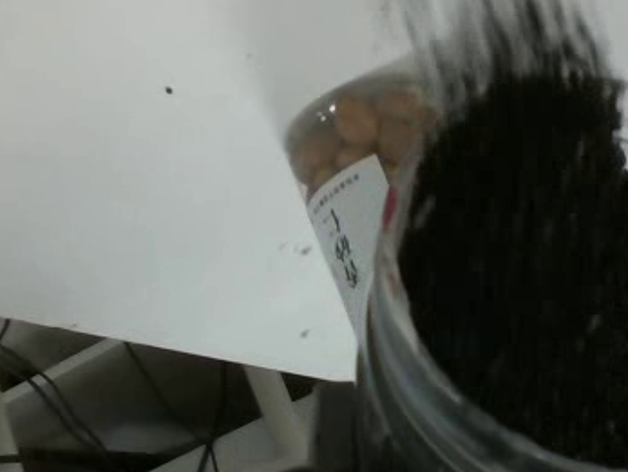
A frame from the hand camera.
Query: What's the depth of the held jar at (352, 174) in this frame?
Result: 40.1 cm
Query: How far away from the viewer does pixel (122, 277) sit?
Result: 49.2 cm
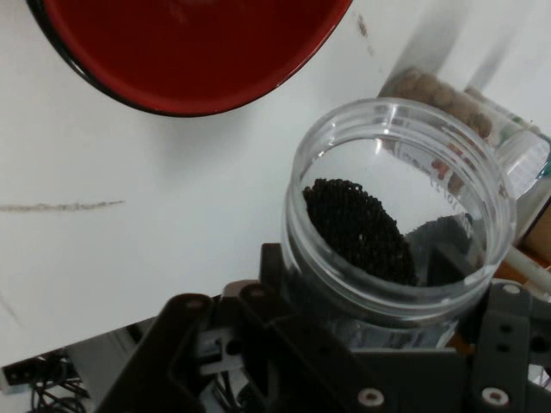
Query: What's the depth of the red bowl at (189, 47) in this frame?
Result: 24.1 cm
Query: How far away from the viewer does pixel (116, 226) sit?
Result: 33.1 cm
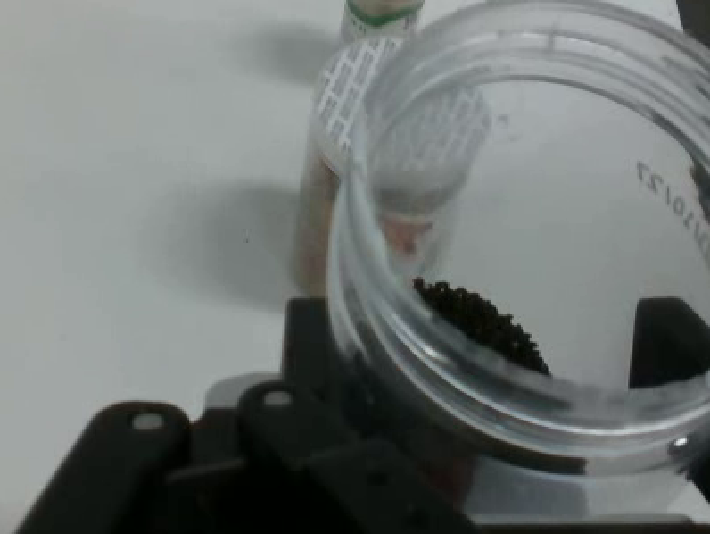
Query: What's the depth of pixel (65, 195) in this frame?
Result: 48.9 cm
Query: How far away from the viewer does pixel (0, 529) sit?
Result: 41.4 cm
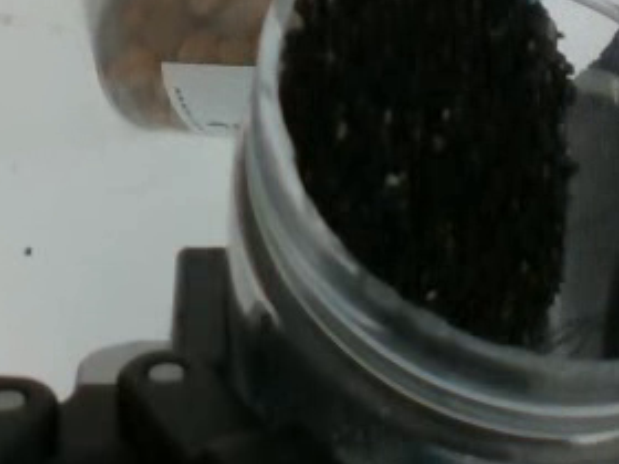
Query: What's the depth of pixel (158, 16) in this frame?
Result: 44.8 cm
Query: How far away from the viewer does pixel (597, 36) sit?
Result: 18.4 cm
